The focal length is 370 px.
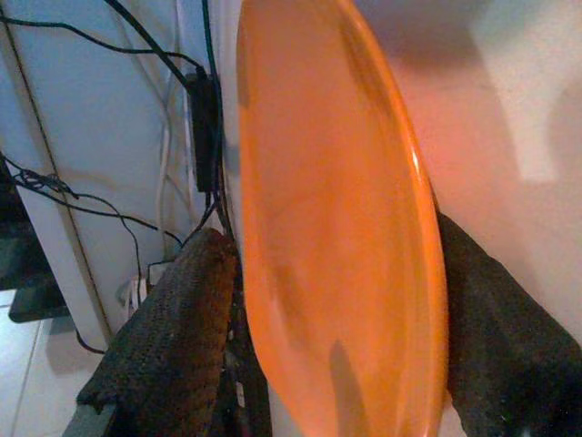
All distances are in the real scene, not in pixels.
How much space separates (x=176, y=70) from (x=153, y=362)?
36.5 cm

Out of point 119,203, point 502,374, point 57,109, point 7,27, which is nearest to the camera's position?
point 502,374

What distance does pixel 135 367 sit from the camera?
61 mm

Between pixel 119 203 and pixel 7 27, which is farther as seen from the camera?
pixel 119 203

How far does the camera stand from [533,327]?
0.063 m

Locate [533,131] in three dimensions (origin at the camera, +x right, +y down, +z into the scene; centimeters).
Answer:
(4.8, -1.7, 7.3)

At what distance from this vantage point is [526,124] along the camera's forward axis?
0.074 metres

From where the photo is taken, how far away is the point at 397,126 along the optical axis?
0.262 feet

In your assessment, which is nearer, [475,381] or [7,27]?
[475,381]

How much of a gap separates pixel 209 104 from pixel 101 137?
144mm

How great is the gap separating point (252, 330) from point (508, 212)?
19.3 centimetres

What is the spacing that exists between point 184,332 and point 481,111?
0.257ft

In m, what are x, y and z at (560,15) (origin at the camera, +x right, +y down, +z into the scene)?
(0.047, -0.036, 0.065)

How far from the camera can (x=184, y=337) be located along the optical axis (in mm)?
67

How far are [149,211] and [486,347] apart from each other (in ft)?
1.688

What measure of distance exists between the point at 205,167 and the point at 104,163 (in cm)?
13.4

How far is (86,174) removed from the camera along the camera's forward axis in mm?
460

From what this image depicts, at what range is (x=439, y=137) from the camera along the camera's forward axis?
0.309 feet

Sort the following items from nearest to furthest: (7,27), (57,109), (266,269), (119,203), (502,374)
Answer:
(502,374) < (266,269) < (7,27) < (57,109) < (119,203)

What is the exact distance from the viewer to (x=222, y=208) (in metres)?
0.432

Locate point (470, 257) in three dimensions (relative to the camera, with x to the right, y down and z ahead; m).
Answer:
(0.037, 0.008, 0.077)

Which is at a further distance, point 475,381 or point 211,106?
point 211,106

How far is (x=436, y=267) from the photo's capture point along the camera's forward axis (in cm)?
7.3
